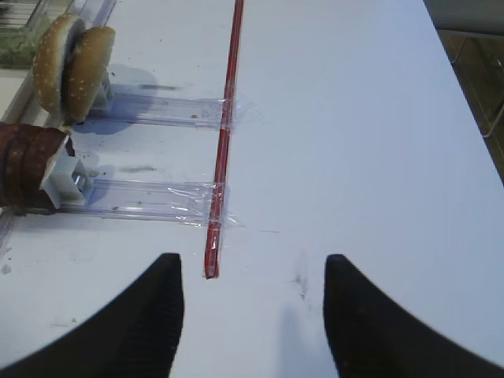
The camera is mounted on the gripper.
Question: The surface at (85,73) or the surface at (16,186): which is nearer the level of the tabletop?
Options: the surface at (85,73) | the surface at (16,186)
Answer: the surface at (16,186)

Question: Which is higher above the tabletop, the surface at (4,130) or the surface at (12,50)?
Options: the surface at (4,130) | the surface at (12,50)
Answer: the surface at (4,130)

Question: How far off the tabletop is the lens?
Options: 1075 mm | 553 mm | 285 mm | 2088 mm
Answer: 285 mm

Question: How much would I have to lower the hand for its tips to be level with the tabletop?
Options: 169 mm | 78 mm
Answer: 169 mm

